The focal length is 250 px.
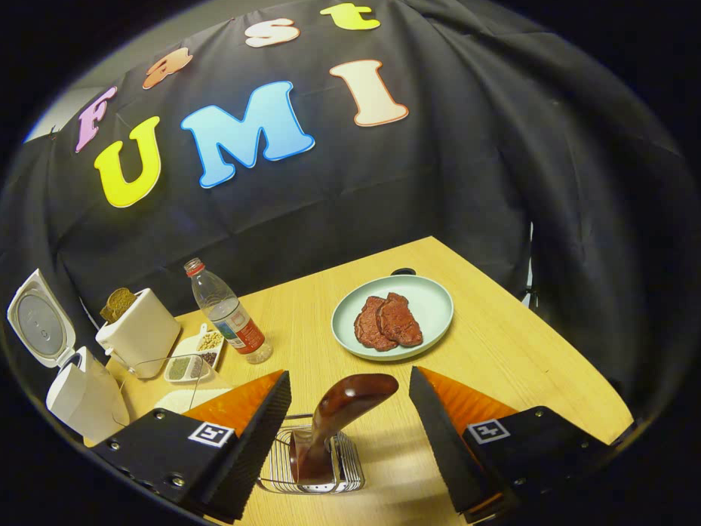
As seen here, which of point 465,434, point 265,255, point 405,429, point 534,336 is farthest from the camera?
point 265,255

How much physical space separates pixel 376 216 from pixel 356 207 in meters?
0.066

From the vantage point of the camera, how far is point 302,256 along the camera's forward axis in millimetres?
712

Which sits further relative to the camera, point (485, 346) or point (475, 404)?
point (485, 346)

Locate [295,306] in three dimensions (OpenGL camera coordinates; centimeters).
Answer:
(-12.4, -11.1, -52.8)

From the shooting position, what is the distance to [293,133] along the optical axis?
0.574 metres

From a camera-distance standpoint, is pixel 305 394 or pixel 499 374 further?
pixel 305 394

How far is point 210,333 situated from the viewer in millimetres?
483

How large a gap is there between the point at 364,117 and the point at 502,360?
2.343 feet

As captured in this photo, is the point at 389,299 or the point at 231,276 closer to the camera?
the point at 389,299

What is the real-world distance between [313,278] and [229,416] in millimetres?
557

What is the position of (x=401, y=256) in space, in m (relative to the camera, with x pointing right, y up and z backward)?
(0.128, 0.020, -0.605)

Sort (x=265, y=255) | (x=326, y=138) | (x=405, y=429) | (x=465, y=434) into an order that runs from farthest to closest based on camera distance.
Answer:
(x=265, y=255), (x=326, y=138), (x=405, y=429), (x=465, y=434)

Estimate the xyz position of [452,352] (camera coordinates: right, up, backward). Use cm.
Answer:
(14.2, -14.0, -29.5)

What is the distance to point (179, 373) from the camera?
0.369m

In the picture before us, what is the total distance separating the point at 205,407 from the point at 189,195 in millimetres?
726

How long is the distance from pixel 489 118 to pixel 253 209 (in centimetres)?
77.3

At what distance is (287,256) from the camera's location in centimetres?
70.6

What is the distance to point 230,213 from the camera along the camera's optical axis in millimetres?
632

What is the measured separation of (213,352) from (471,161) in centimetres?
86.6

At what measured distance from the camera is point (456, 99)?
0.528 metres

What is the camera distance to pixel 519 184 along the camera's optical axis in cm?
55.0

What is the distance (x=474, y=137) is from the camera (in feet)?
1.852
